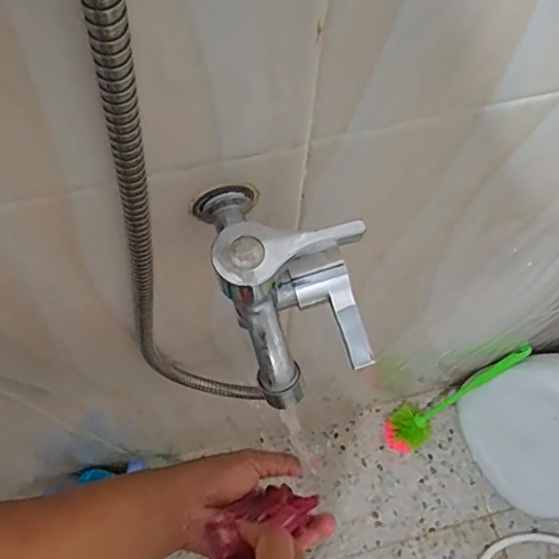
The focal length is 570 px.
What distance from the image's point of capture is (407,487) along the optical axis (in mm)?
1152

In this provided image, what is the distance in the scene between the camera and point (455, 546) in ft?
3.668

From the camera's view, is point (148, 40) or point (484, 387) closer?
point (148, 40)

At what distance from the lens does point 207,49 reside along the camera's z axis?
0.653ft

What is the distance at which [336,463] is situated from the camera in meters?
1.163

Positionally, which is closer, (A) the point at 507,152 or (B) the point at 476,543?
(A) the point at 507,152

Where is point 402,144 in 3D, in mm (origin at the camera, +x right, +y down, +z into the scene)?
(63, -69, 293)

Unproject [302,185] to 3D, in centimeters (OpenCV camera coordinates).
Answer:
(1.3, -5.0, 30.6)

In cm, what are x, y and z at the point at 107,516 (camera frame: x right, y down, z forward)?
(-11.2, 15.4, 37.3)

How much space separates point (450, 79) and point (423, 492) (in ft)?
3.456

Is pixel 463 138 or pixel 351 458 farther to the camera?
pixel 351 458

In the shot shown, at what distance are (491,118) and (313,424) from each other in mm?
978

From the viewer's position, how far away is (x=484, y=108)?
0.282 metres

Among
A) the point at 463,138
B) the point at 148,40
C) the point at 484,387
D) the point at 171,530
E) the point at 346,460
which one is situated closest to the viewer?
the point at 148,40

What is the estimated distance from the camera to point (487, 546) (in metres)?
1.115

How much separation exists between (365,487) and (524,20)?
105.7 centimetres

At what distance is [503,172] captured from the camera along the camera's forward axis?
35.3 cm

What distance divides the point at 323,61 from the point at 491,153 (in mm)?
147

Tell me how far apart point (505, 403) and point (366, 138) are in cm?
88.2

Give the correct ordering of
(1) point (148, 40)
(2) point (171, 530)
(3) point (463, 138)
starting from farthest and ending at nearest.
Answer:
(2) point (171, 530) → (3) point (463, 138) → (1) point (148, 40)

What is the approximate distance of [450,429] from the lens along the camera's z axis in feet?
3.921

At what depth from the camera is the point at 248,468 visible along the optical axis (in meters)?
0.444

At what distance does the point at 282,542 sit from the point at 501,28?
30.8cm
